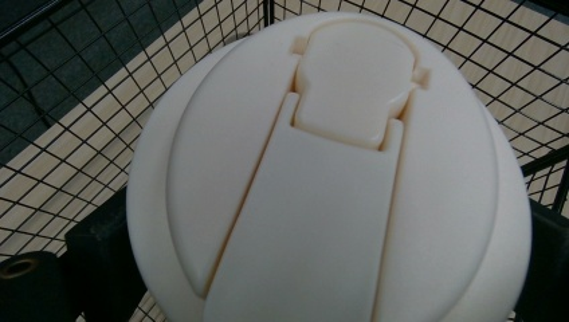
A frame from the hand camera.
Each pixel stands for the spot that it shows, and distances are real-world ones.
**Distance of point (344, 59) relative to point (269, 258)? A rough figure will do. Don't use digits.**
forty-eight millimetres

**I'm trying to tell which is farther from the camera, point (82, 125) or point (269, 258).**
point (82, 125)

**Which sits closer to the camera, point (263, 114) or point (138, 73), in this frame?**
point (263, 114)

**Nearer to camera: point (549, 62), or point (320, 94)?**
point (320, 94)

